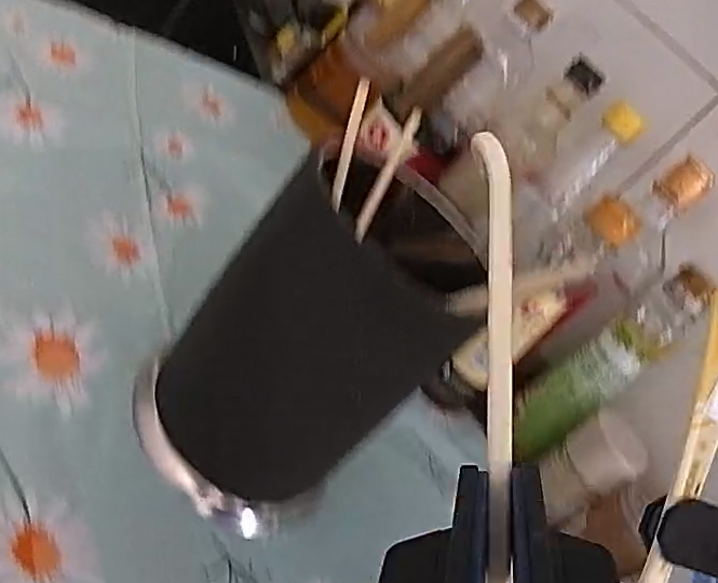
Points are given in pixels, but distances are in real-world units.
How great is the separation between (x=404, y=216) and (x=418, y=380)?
8.7 centimetres

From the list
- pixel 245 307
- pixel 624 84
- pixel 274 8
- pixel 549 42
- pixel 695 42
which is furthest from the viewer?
pixel 274 8

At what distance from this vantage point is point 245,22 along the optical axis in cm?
81.7

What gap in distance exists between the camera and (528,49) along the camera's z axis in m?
0.562

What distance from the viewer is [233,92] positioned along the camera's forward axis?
653 mm

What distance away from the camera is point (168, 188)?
476 millimetres

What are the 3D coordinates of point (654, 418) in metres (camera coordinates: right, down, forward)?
(0.222, 0.097, 0.463)

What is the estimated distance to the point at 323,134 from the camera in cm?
68.4

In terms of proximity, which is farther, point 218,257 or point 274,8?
point 274,8

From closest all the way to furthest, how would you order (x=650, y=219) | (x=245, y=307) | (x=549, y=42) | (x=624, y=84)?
(x=245, y=307) < (x=650, y=219) < (x=624, y=84) < (x=549, y=42)

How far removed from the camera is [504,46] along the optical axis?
0.555 m

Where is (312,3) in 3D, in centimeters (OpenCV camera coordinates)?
(-7.8, -39.5, 86.5)

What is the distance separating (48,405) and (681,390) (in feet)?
1.384

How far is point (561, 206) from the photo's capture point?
519 mm

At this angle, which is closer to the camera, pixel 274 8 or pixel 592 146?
pixel 592 146

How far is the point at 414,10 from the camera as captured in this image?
1.975ft

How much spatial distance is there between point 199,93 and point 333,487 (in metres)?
0.401

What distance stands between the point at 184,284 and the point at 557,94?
0.334m

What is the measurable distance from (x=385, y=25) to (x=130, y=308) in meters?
0.395

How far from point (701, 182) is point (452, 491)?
282 millimetres

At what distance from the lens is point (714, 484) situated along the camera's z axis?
0.419m

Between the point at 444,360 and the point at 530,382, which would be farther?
the point at 530,382

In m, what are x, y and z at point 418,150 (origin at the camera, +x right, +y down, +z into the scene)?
(0.051, -0.126, 0.585)
